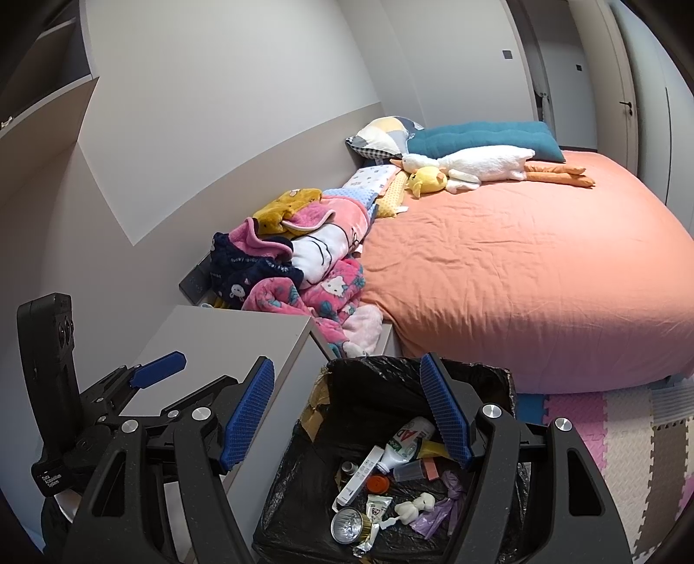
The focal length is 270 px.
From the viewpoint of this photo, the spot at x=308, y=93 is 1.18 m away.
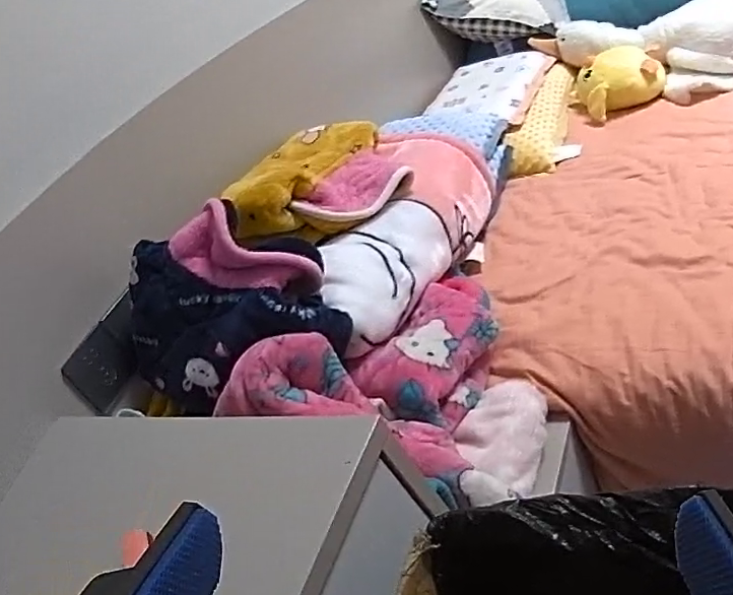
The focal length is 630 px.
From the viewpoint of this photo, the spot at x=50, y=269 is 0.72 m away.
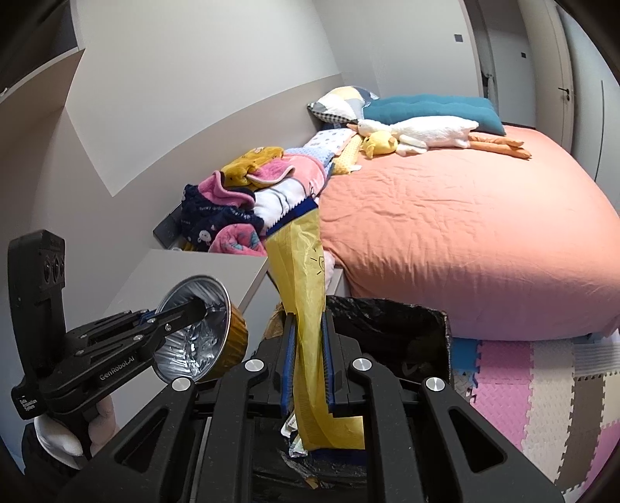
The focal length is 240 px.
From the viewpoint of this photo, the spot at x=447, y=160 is 0.99 m away.
